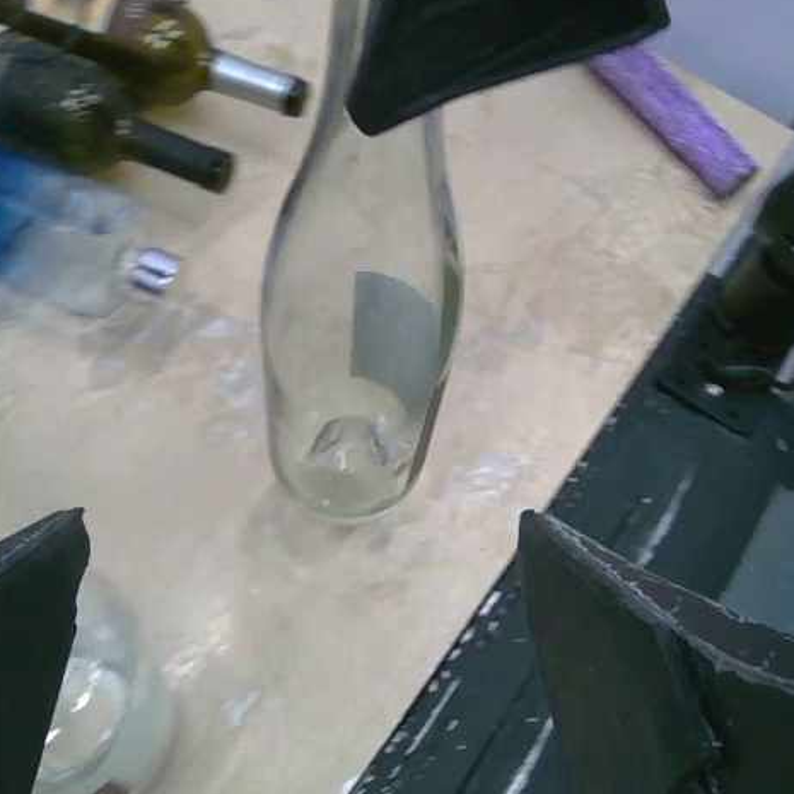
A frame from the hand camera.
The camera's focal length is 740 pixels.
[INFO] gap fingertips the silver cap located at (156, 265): 318 mm.
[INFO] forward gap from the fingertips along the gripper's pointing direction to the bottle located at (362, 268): 125 mm.
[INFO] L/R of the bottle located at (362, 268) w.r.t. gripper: Right.
